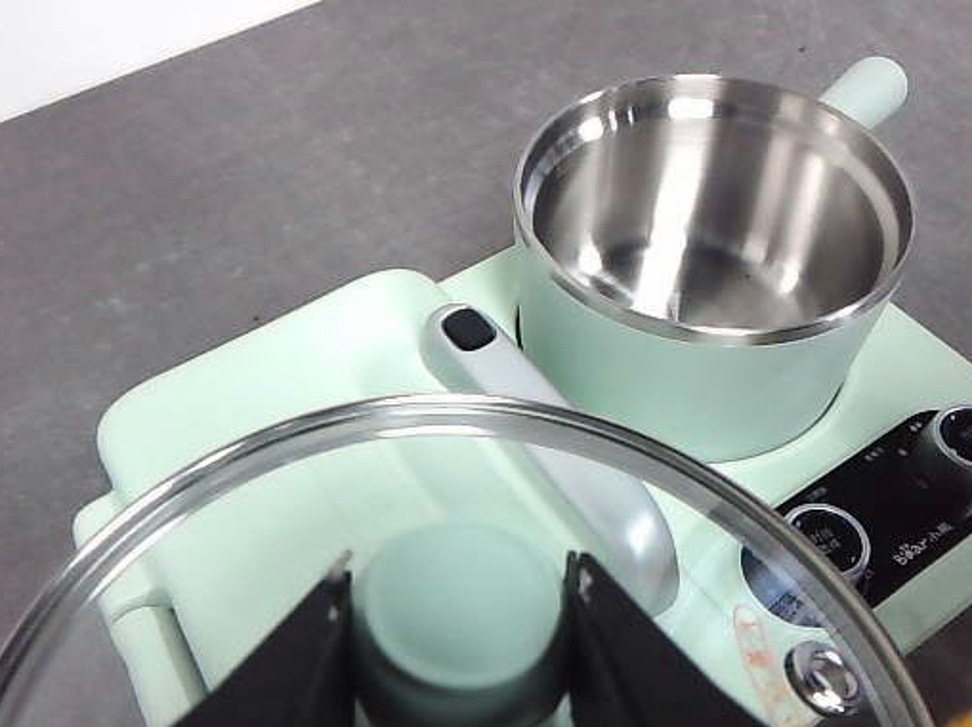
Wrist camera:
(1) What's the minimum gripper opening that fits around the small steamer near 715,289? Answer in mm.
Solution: 144
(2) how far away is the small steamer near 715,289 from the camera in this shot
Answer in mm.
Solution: 416
